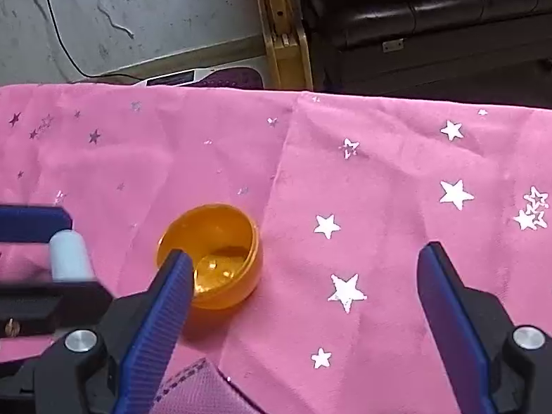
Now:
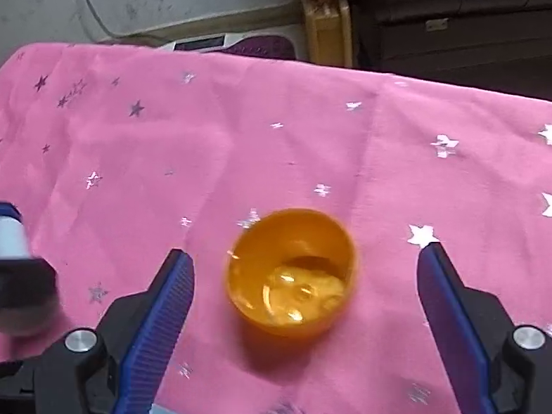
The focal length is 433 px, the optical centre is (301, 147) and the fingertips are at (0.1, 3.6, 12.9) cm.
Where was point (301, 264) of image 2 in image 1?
[223, 253]
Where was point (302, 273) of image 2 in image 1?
[223, 260]
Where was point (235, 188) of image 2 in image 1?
[173, 196]
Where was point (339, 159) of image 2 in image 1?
[259, 166]
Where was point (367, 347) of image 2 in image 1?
[278, 318]
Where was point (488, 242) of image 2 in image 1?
[387, 227]
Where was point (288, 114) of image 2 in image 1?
[218, 132]
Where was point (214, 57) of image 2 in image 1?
[159, 88]
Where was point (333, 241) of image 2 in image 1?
[243, 229]
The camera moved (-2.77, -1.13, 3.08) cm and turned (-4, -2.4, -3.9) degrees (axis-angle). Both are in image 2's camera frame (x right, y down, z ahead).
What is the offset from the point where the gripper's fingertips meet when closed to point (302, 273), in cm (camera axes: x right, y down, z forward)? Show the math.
Same point in image 1: (223, 260)
Lens distortion: small
Corrected for the turn = (223, 260) rotated by (4, 2.4, 3.9) degrees = (236, 223)
Disparity in x = 236 − 302 = -66 px
Pixels from centre = 236 − 301 = -65 px
Depth = (focal length × move right − pixels from centre × move ahead) ÷ disparity = (433 × (-2.77) − (-65) × 3.08) ÷ (-66) = (-1199.41 − (-200.2)) ÷ (-66) = -999.21 ÷ (-66) = 15.1 cm
Right of the camera ≈ 0.0 cm
Down from the camera ≈ 4.6 cm
From the fingertips = (right, down, depth) − fingertips = (0.0, 4.6, 15.1) − (0.1, 3.6, 12.9) = (-0.1, 1.0, 2.2) cm
Is that point where the fingertips would close? no
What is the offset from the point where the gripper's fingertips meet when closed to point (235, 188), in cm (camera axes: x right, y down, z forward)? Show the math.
Same point in image 1: (173, 196)
Lens distortion: too large to triangulate
Estimated depth ≈ 17.3 cm
Right of the camera = (x − centre x) × depth ÷ focal length = (235 − 301) × 17.3 ÷ 433 = -2.6 cm
Down from the camera = (y − centre y) × depth ÷ focal length = (188 − 147) × 17.3 ÷ 433 = 1.6 cm
From the fingertips = (right, down, depth) − fingertips = (-2.6, 1.6, 17.3) − (0.1, 3.6, 12.9) = (-2.7, -2.0, 4.4) cm
Is that point where the fingertips would close? no
